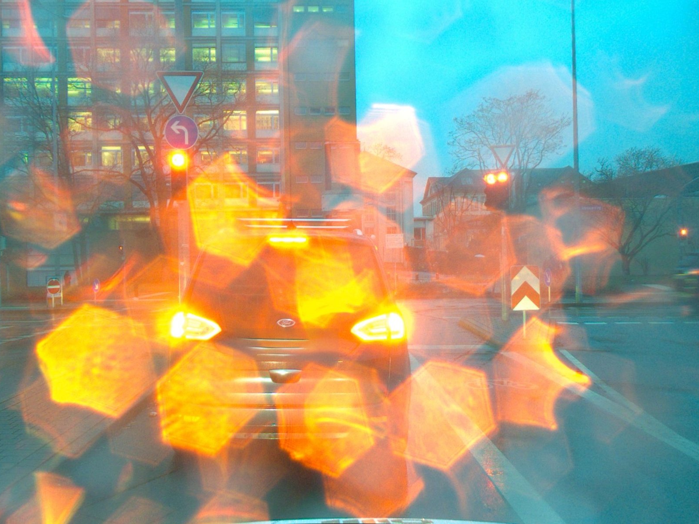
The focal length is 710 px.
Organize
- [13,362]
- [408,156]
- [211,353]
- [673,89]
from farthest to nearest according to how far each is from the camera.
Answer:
[13,362], [408,156], [673,89], [211,353]

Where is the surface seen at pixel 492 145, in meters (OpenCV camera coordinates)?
(3.13, -2.44, 15.49)

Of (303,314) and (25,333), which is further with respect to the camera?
(25,333)

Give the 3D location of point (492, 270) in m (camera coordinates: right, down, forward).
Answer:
(2.55, 0.15, 12.64)

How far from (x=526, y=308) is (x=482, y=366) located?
1.24 meters

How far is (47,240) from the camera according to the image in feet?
92.1

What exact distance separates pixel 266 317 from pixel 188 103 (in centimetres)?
867

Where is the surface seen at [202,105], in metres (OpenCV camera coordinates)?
(-2.61, -2.66, 12.50)

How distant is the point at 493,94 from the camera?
1541cm

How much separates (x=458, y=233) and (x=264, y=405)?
848 cm

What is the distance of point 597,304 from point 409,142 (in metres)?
5.63

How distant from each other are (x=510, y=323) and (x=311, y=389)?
27.9 ft

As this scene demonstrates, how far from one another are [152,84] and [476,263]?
6.48 metres

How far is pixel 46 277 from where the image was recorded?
2805 centimetres

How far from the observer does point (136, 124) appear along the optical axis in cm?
1228

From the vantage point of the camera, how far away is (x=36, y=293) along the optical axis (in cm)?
2792

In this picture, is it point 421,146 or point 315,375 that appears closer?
point 315,375

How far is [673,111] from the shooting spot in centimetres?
1176

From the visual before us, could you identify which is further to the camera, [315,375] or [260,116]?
[260,116]

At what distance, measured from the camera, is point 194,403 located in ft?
15.1

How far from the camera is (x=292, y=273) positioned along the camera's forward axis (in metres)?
4.75

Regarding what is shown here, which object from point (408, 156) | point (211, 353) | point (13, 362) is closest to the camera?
point (211, 353)

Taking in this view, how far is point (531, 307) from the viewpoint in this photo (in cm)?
1250
